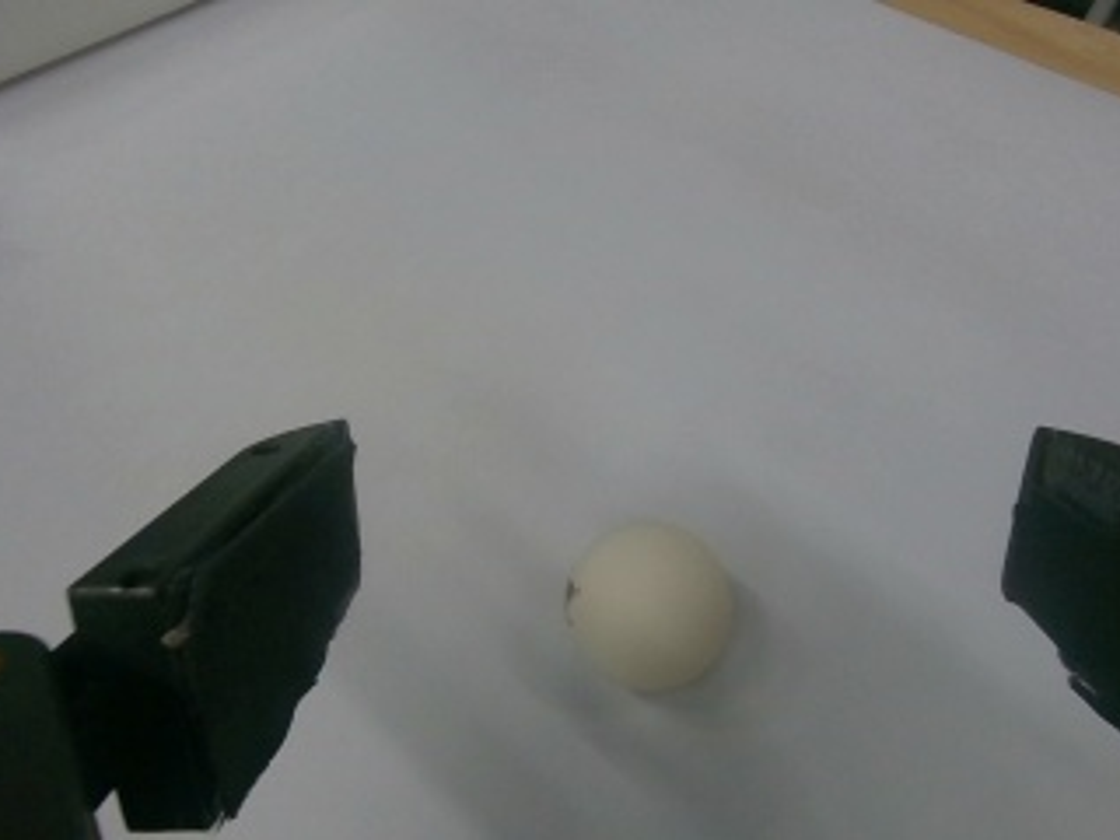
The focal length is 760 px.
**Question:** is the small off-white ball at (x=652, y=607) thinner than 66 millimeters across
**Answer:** Yep.

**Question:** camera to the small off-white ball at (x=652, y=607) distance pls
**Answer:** 17.0 centimeters.

